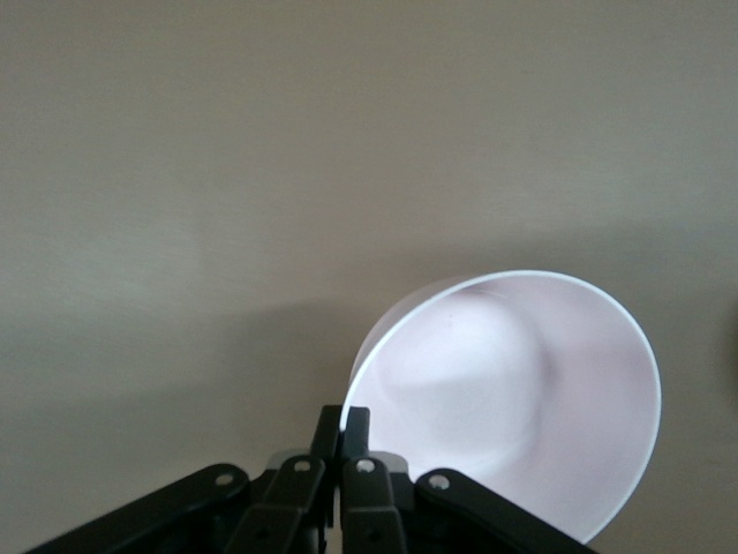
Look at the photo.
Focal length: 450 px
<question>Find the depth of the pink bowl located at <519, 392>. Give it in mm. Number only.</question>
<answer>193</answer>
<question>distance the spot at <38, 75> and the pink bowl located at <519, 392>
Give it in mm. Number only.</question>
<answer>341</answer>
<question>Give me the range from the camera to the spot at <83, 159>. Give it in mm. Number only.</question>
<answer>286</answer>
